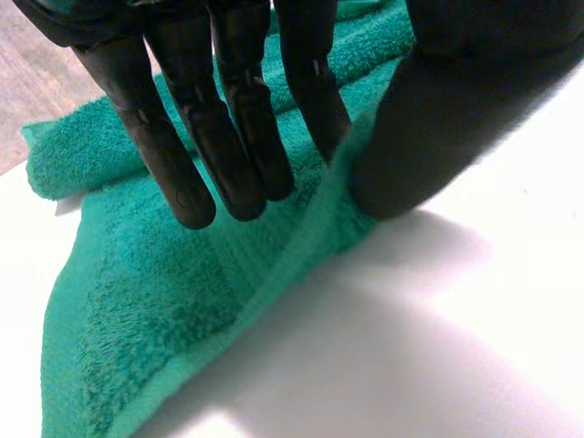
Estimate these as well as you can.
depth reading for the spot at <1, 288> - 231 mm
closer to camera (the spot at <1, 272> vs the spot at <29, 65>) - the spot at <1, 272>
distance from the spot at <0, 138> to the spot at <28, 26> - 171 mm
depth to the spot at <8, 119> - 533 mm
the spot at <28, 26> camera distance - 529 mm
